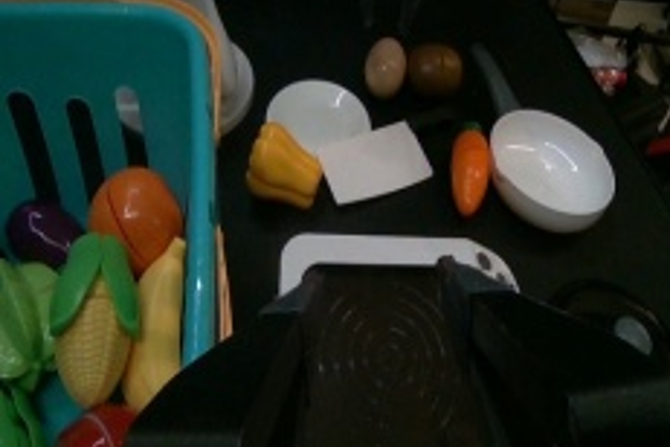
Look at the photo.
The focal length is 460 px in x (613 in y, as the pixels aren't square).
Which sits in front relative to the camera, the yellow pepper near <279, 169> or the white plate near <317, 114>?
The yellow pepper
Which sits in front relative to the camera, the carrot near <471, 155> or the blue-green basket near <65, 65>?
The blue-green basket
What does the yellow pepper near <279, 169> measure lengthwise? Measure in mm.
58 mm
